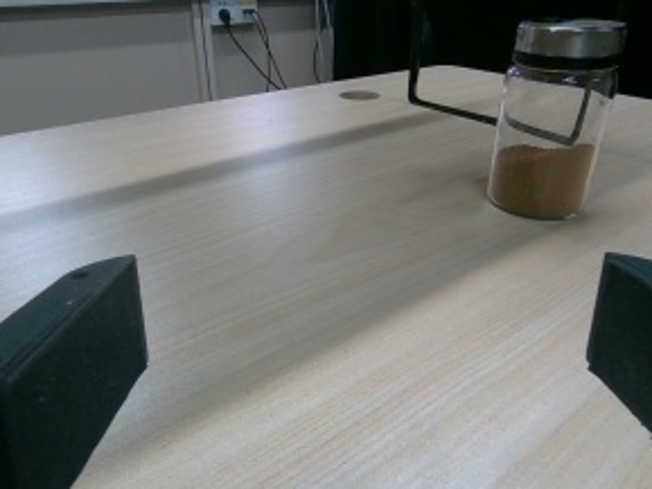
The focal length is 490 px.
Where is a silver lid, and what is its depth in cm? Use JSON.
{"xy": [580, 39], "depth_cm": 24.4}
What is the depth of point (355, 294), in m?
0.23
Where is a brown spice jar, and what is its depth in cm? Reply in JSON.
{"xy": [540, 174], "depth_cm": 28.2}
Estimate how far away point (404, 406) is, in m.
0.17
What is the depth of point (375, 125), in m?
0.48
